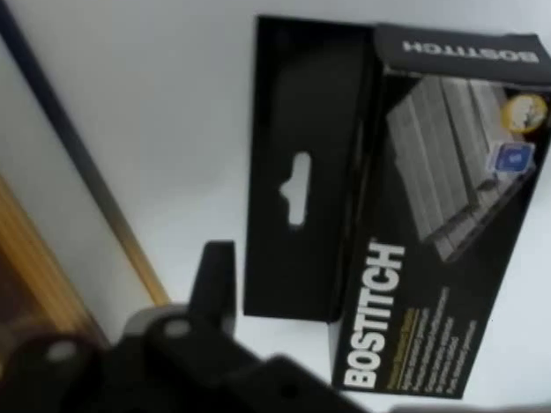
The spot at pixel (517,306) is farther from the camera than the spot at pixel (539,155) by 2.4 inches.
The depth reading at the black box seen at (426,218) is 6.5 inches.
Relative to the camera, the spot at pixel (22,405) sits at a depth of 3.8 inches.
